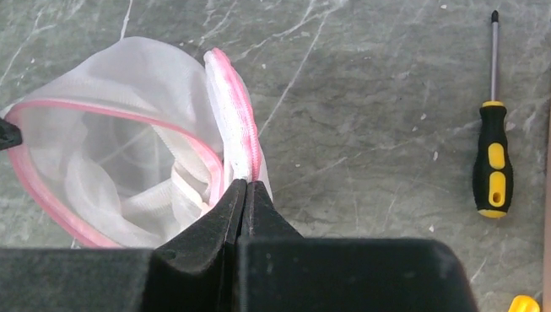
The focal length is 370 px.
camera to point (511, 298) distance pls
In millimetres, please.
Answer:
326 millimetres
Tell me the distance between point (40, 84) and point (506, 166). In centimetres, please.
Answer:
47.1 centimetres
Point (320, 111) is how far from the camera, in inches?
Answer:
14.3 inches
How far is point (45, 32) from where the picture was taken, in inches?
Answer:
15.7 inches
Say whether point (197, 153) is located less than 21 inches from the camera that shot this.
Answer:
Yep
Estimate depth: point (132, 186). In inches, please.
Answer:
13.0 inches
